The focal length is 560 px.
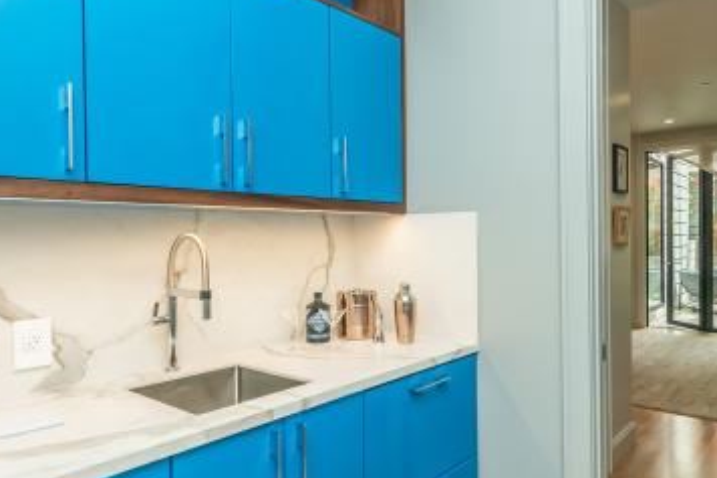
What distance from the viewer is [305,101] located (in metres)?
1.93

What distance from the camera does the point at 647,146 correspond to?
771 cm

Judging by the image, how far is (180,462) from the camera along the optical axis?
1288mm

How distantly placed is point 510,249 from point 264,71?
3.45 feet

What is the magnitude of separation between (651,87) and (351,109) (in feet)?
15.0

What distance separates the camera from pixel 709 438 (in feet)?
11.5

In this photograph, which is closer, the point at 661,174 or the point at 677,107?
the point at 677,107

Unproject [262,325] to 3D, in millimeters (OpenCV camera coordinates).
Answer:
(-367, 345, 2275)

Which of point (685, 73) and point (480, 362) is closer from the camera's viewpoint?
point (480, 362)

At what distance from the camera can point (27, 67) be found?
1345mm

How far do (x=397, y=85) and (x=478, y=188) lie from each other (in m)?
0.56

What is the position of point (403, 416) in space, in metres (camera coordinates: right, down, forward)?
(0.16, 0.58, 1.83)

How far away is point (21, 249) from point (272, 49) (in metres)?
0.94

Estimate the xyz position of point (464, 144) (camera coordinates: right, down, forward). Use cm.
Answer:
(42, -37, 216)

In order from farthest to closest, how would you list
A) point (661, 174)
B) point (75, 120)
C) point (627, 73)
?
point (661, 174), point (627, 73), point (75, 120)

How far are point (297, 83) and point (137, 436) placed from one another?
3.84 ft

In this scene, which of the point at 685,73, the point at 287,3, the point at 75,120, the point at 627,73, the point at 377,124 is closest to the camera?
the point at 75,120

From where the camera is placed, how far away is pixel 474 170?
2129 mm

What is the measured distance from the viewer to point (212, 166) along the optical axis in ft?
5.49

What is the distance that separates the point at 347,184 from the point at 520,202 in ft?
2.09

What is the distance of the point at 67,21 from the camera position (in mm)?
1406

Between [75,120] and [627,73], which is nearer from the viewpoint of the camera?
[75,120]

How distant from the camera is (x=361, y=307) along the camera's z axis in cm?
235
